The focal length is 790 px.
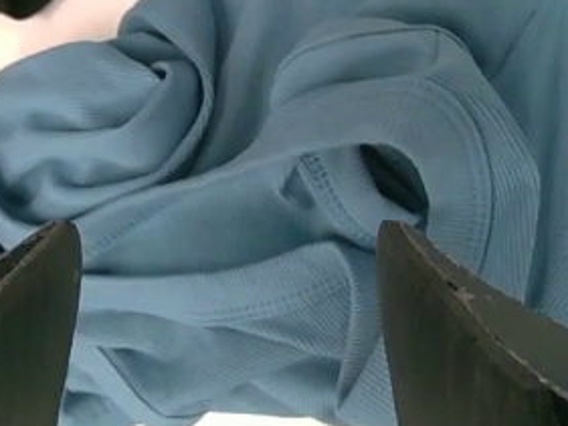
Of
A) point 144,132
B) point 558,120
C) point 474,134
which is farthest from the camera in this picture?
point 144,132

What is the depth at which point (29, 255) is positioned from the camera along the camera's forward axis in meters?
0.121

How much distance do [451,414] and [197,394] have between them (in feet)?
0.607

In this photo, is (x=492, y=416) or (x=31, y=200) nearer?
(x=492, y=416)

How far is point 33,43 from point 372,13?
0.556 ft

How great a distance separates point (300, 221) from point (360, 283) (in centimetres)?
3.4

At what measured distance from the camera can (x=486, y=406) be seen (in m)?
0.090

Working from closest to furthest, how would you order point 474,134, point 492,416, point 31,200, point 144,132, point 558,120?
point 492,416 < point 474,134 < point 558,120 < point 144,132 < point 31,200

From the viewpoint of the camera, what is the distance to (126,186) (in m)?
0.277

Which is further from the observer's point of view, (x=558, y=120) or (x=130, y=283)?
(x=130, y=283)

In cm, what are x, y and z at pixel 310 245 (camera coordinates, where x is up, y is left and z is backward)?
(-1.0, -0.8, -25.8)

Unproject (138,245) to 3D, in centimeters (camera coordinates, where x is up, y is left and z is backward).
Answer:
(-1.1, 5.2, -28.4)

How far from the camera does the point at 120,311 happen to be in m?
0.295

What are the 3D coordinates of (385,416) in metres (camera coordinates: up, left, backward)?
(-0.058, -0.029, -0.236)

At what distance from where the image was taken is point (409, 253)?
0.129m

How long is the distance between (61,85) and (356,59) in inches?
4.40

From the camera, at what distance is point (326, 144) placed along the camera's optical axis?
21.8 centimetres

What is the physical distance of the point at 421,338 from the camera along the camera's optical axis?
11.8 centimetres

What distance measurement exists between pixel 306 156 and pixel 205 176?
0.112 ft

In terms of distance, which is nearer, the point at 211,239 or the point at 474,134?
the point at 474,134

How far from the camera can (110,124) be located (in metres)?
0.273

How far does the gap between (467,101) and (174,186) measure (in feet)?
0.343

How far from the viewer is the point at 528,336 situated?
9.6 cm
